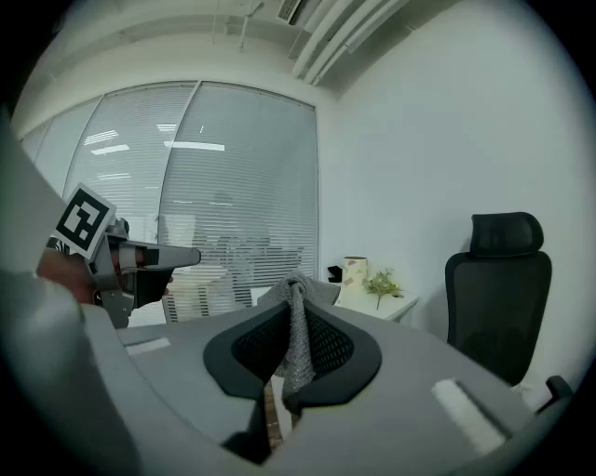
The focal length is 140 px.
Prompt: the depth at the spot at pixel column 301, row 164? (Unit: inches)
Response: roughly 39.8 inches

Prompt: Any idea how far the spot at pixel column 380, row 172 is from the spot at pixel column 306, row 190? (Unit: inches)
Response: roughly 20.8 inches

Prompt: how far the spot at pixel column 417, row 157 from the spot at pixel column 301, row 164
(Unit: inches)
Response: roughly 30.7 inches

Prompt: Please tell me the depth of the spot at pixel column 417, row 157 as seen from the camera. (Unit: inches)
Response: roughly 22.8 inches

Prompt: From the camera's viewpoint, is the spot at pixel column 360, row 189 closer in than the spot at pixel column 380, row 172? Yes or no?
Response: no

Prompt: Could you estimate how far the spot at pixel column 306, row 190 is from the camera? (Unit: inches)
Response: roughly 40.4 inches

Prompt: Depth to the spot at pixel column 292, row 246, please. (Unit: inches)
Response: roughly 38.8 inches

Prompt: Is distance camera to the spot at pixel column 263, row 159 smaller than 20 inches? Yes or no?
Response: no

